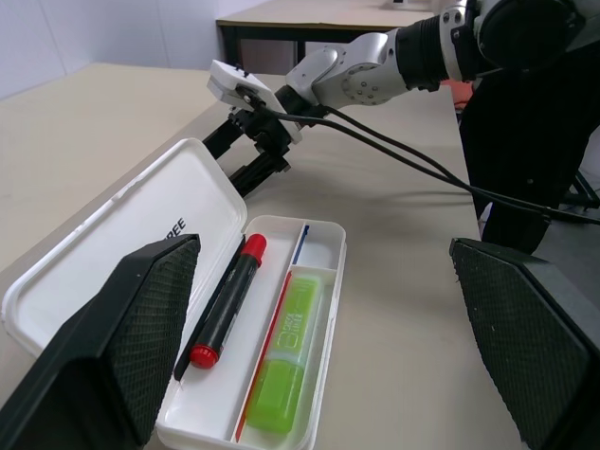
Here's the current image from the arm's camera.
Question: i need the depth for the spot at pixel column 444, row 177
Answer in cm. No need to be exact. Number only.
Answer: 39

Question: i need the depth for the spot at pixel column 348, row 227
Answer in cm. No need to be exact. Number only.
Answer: 34

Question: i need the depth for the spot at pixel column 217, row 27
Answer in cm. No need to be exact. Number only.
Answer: 128

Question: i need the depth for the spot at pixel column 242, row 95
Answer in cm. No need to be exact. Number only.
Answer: 34

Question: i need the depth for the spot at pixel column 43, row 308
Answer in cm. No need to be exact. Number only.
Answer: 17

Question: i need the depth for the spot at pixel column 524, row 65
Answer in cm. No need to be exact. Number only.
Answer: 27

